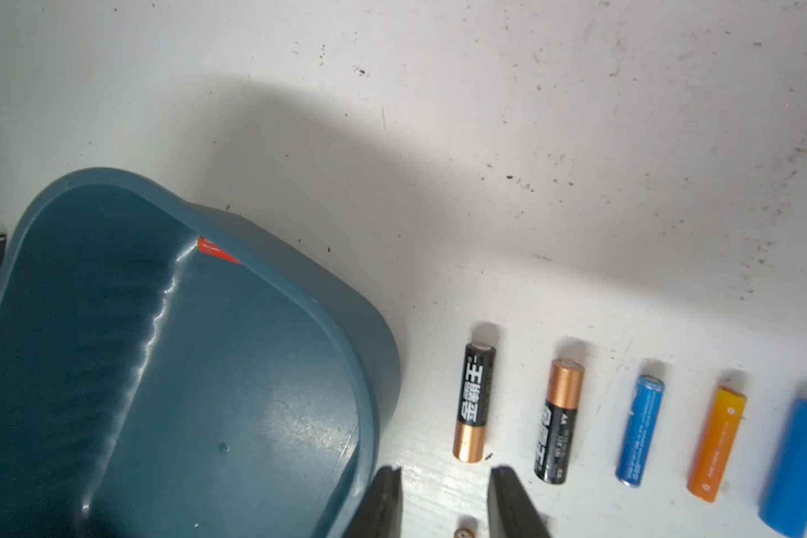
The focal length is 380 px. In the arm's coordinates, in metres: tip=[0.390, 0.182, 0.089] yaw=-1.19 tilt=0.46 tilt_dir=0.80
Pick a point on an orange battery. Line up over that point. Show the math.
Orange battery: at (730, 402)
Spot straight below the gripper: (469, 391)
Error right in the picture ≈ 0.103 m
Error up in the picture ≈ 0.003 m
Picture right, in the arm's axes = (cos(yaw), sin(yaw)) = (cos(-1.19), sin(-1.19)) = (0.372, -0.928)
Picture up, in the arm's axes = (-sin(yaw), cos(yaw)) = (0.928, 0.372)
Move = error right × picture right + error up × picture up = 0.103 × (0.372, -0.928) + 0.003 × (0.928, 0.372) = (0.041, -0.094) m
New position = tip + move = (0.390, 0.182) + (0.041, -0.094) = (0.431, 0.088) m
Length of the move = √(0.041² + (-0.094)²) = 0.103 m
Lined up to begin with (within 0.02 m)? 0.103 ≥ 0.02, so no
